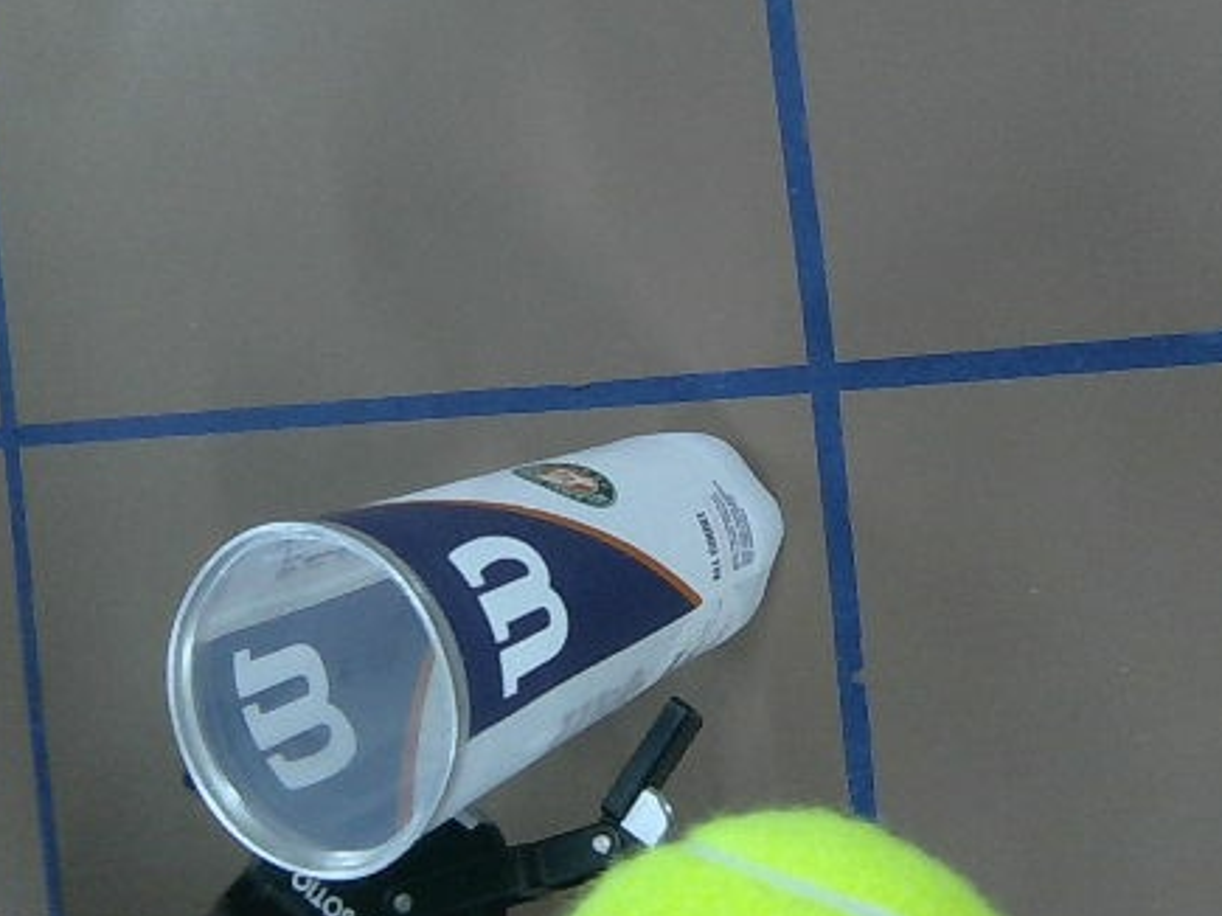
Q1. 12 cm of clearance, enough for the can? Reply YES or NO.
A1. YES

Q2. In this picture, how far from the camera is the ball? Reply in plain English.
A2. The camera is 14.2 cm from the ball.

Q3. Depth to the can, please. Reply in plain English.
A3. Somewhere near 33.9 cm.

